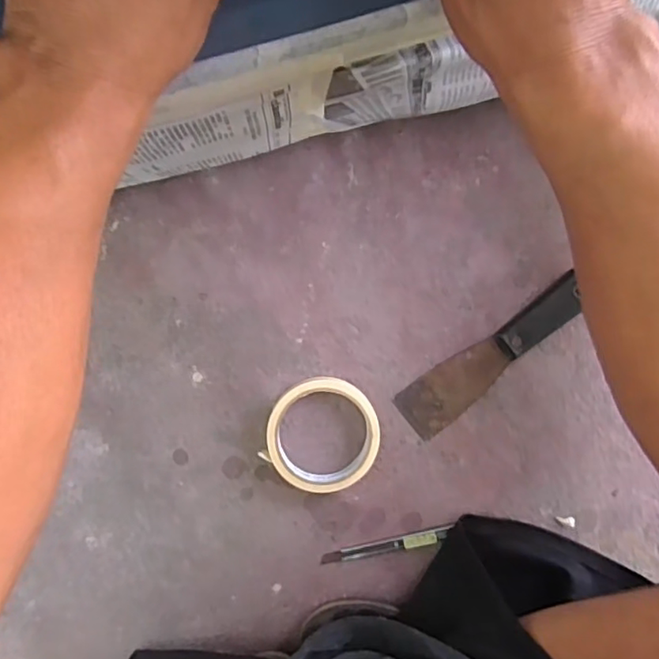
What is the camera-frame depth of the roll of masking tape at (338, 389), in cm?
47.9
